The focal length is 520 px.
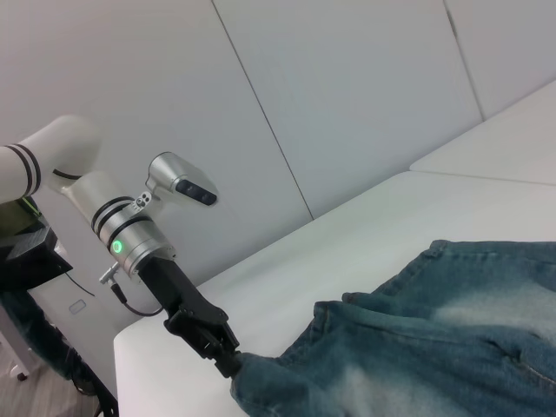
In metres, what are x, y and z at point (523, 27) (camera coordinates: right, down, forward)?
(0.458, -0.349, 1.015)

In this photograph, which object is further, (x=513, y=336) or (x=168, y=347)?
(x=168, y=347)

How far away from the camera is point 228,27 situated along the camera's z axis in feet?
2.767

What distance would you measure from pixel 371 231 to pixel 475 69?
43.2 cm

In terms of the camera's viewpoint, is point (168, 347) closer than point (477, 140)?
Yes

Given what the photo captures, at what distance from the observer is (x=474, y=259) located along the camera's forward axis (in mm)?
567

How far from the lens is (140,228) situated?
0.565m

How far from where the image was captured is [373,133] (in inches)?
37.99

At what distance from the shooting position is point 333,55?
0.909m

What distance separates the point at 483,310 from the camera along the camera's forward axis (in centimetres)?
49.4

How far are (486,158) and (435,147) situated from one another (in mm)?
166

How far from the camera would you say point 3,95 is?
761 mm

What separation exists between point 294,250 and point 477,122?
461 millimetres

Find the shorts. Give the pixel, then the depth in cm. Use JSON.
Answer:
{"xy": [434, 348], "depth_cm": 46.5}

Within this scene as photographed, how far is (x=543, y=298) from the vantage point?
47.1 centimetres

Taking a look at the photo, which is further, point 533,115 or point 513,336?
point 533,115

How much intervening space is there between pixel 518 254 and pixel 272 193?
0.473m

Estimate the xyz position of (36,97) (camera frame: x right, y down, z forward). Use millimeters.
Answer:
(-360, -164, 776)
